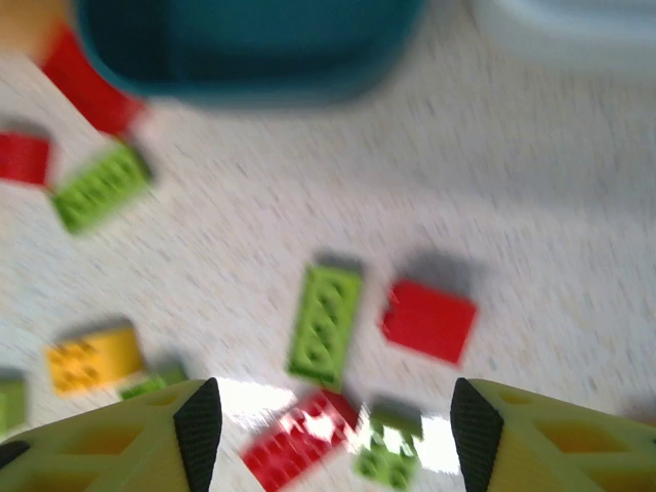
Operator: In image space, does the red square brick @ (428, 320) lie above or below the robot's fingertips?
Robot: Above
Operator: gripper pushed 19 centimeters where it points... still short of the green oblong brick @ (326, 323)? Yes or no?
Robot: No
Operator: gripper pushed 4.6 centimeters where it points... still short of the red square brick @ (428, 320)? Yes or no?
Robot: Yes
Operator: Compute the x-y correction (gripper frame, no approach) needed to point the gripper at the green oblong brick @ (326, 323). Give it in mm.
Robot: left: 4 and down: 63
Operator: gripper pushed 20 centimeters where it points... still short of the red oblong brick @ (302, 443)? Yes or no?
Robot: No
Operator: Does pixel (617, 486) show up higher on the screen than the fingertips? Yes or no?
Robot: No
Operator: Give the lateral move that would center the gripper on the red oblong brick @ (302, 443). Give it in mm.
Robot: left: 16
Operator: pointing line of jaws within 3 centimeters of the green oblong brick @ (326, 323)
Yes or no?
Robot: No
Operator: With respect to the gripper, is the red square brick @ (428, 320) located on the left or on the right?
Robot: right
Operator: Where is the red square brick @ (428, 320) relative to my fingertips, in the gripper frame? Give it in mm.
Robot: right: 46, down: 43 and forward: 90
